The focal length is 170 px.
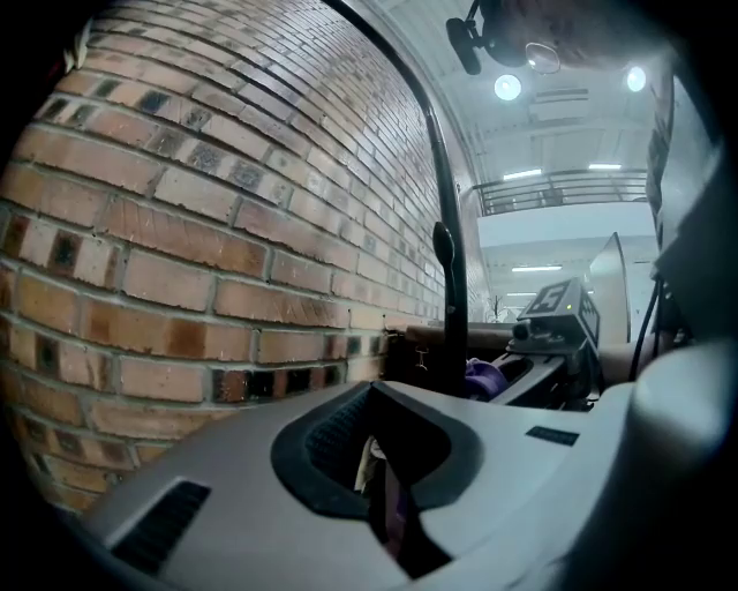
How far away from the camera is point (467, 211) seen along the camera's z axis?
6.523 ft

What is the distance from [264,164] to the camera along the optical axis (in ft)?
0.732

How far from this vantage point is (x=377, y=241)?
17.77 inches

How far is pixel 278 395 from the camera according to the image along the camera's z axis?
241 millimetres

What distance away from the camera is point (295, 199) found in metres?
0.272

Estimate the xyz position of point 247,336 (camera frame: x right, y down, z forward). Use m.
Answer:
(-0.173, 0.060, 0.214)

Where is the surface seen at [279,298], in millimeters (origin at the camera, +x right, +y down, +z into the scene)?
(-140, 6, 254)

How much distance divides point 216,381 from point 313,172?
1.283 ft

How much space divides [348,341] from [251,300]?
0.210 m

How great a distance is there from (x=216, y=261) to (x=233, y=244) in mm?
34

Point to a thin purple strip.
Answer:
(398, 515)

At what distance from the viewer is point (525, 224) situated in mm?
2587

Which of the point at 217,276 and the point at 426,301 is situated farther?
the point at 426,301

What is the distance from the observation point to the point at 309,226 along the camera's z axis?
0.970 feet

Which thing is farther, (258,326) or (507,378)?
(258,326)

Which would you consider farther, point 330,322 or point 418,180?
point 418,180

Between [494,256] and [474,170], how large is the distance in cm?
248.0

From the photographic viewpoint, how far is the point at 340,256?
353 millimetres
